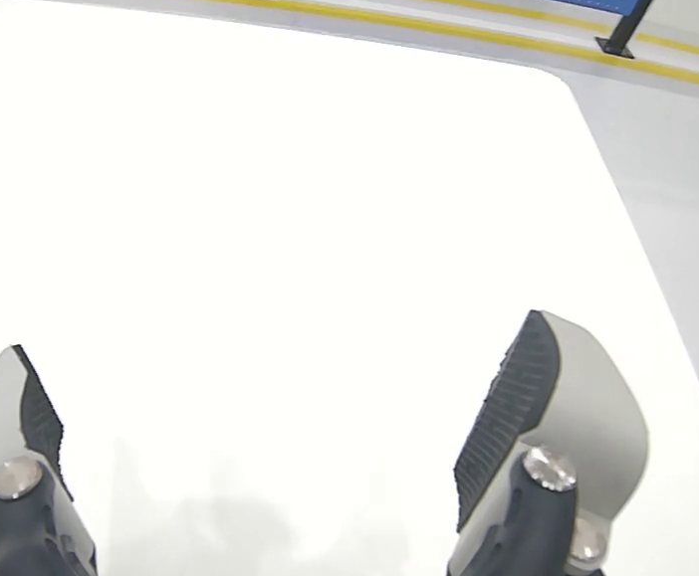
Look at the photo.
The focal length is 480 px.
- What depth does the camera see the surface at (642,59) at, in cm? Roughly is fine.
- 209 centimeters
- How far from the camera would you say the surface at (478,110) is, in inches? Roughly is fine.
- 17 inches
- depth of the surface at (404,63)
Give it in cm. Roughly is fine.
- 45 centimeters
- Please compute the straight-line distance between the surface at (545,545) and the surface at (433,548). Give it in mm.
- 153 millimeters
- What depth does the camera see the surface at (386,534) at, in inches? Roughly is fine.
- 8 inches
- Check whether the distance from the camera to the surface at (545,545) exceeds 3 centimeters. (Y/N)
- Y
